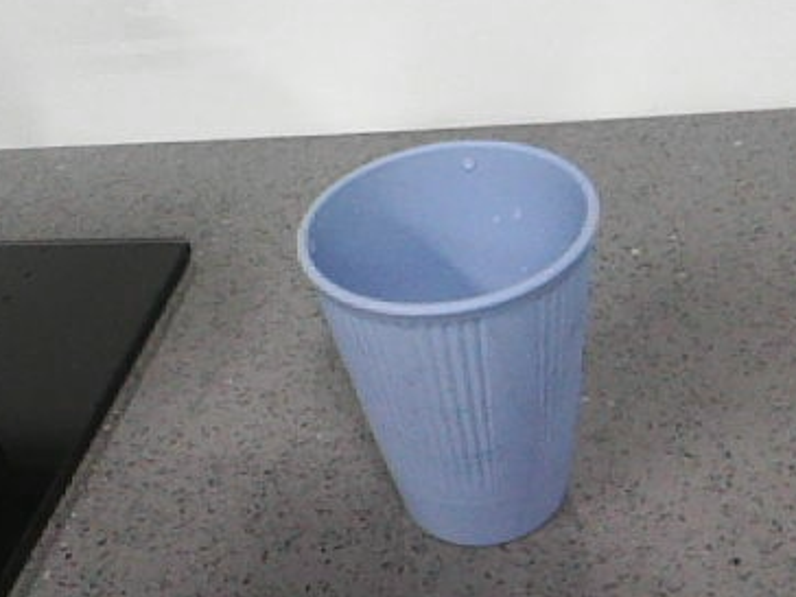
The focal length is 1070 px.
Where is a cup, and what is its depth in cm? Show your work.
Position in the image: (445, 250)
Edges: (418, 524), (456, 143)
Apparent span = √((456 − 418)² + (524 − 143)²) = 383 px
True span ≈ 11.8 cm
Distance from the camera = focal length × true span ÷ apparent span = 1070 × 11.8 ÷ 383 = 33.0 cm
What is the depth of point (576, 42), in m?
0.499
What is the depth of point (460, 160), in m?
0.318
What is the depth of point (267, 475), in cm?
37.8
